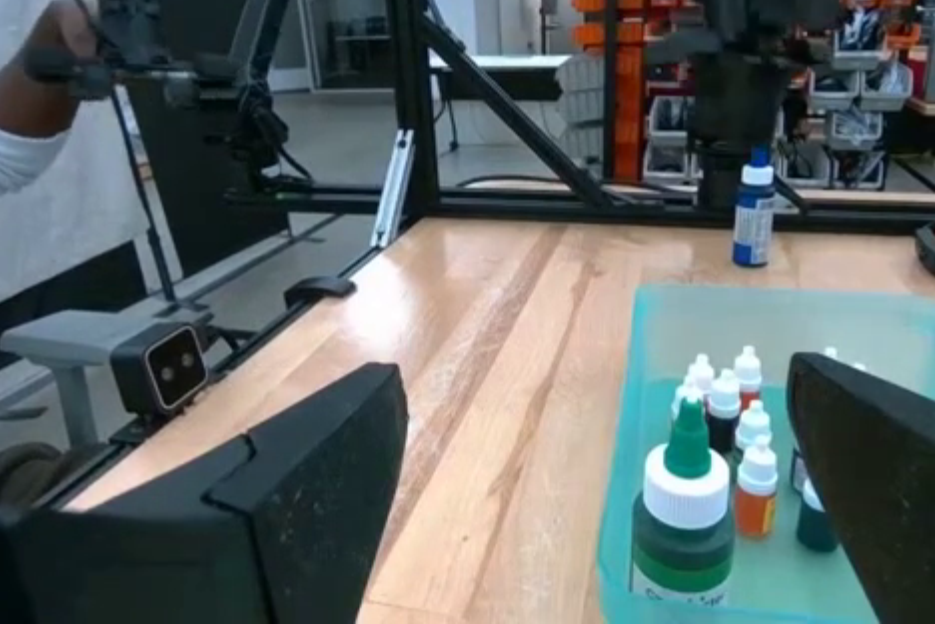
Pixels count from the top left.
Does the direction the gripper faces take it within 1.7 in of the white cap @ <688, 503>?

no

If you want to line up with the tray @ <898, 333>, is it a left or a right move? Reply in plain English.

The lateral correction needed for the tray @ <898, 333> is to the right.

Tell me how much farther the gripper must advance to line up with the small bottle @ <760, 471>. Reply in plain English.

Projected onto the approach axis, the distance from the fingertips to the small bottle @ <760, 471> comes to 14.5 cm.

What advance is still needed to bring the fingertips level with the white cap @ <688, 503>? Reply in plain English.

The remaining forward travel before the fingers are even with the white cap @ <688, 503> is 7.2 cm.

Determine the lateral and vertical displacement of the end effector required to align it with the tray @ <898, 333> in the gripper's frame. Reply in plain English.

To center the tray @ <898, 333> on the tool axis, the gripper moves 20.7 cm right and 11.7 cm down.

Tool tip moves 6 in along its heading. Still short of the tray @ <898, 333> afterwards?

yes

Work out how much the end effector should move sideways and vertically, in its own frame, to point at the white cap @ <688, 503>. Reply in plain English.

To center the white cap @ <688, 503> on the tool axis, the gripper moves 3.9 cm right and 8.8 cm down.

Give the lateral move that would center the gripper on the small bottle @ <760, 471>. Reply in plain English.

The lateral move that lines the hand up with the small bottle @ <760, 471> is 9.0 cm right.

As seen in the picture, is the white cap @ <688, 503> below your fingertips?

Yes.

